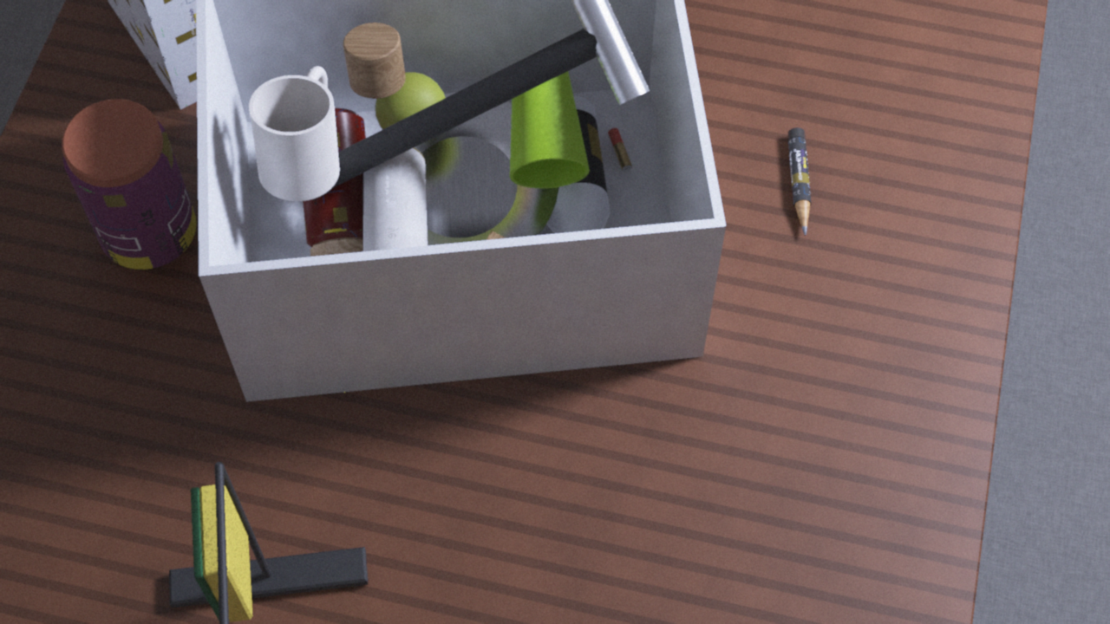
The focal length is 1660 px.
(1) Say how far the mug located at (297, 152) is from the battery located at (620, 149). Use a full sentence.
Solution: Measured in 3D, the distance from the mug located at (297, 152) to the battery located at (620, 149) is 0.35 meters.
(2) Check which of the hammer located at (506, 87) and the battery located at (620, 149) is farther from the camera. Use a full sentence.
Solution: Seen from the camera, of the hammer located at (506, 87) and the battery located at (620, 149) the further one is the battery.
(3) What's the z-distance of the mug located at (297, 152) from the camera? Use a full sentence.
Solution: The mug located at (297, 152) lies at roughly 1.32 meters from the camera.
